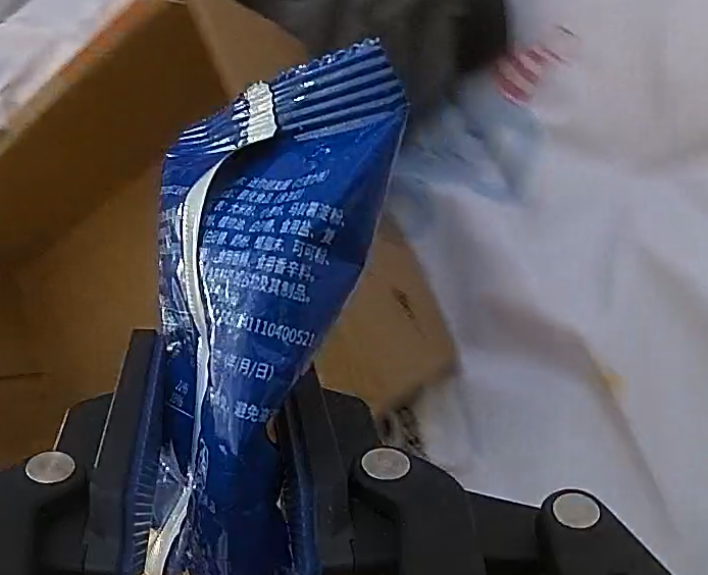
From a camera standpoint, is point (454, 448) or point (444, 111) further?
point (444, 111)

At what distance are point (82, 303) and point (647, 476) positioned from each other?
1.101 ft

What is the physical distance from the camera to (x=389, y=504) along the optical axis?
7.6 centimetres

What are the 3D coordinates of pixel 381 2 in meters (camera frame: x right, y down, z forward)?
(0.017, -0.138, 0.287)

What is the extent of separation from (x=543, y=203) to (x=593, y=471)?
11.6cm

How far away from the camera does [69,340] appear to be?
1.256 feet

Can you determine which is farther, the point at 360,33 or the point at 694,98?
the point at 360,33

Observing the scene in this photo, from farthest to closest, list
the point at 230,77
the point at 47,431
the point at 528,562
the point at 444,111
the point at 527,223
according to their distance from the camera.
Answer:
the point at 47,431 > the point at 444,111 > the point at 527,223 > the point at 230,77 > the point at 528,562

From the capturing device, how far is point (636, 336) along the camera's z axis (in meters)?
0.220

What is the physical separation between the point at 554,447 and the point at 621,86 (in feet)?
0.509

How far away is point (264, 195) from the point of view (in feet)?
0.280

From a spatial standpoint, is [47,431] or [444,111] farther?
[47,431]

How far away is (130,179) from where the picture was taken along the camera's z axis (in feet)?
1.165

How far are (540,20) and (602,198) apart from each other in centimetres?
10.0

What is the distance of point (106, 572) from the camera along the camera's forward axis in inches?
2.50

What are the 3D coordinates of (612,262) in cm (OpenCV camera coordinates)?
(10.5, -0.7, 23.8)

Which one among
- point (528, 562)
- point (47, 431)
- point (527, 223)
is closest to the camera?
point (528, 562)

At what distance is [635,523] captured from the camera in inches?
7.99

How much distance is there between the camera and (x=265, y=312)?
0.080 metres

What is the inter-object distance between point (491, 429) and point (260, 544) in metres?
0.176

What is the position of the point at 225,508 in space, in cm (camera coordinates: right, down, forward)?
(-1.7, 3.2, 8.6)

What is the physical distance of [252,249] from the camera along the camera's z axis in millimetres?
83

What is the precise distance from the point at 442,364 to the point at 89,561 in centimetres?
20.8
